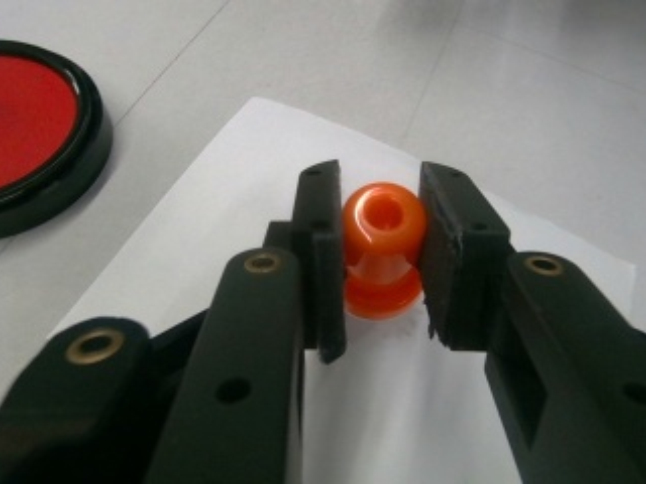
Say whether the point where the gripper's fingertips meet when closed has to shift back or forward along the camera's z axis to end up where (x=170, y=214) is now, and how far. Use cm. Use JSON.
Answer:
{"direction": "forward", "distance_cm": 3.0}

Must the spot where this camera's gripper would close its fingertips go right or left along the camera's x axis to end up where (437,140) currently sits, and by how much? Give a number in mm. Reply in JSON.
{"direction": "right", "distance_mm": 31}

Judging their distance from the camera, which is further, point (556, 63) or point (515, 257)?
point (556, 63)

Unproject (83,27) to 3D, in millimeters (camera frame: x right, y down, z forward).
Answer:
(-91, -82, 173)

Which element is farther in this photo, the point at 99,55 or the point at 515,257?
the point at 99,55

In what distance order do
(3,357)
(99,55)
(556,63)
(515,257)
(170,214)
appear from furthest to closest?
(556,63)
(99,55)
(170,214)
(3,357)
(515,257)

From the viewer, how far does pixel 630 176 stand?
6.30 inches

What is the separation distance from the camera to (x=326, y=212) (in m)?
0.08

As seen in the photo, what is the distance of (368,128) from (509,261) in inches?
3.92

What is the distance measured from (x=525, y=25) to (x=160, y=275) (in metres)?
0.19

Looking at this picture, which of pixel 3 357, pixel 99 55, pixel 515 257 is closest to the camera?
pixel 515 257

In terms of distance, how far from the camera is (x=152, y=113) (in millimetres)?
156

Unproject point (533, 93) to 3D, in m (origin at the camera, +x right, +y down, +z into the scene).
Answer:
(0.088, -0.062, 0.176)

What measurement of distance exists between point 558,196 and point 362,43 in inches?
3.93

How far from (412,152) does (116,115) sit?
0.340ft

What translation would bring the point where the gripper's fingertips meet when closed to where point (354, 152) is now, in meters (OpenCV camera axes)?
(0.000, -0.027, 0.047)

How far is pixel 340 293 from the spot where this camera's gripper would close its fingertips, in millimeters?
32

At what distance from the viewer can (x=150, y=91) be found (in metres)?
0.16

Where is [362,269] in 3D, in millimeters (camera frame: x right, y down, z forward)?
(9, 6, 99)

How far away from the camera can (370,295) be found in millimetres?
102

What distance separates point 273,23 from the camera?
183 mm

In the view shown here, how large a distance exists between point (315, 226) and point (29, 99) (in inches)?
4.52

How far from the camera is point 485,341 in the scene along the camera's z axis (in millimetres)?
83

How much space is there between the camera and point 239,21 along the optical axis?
182 mm

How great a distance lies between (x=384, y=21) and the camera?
190mm

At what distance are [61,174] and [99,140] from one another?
0.055ft

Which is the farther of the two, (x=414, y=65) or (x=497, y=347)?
(x=414, y=65)
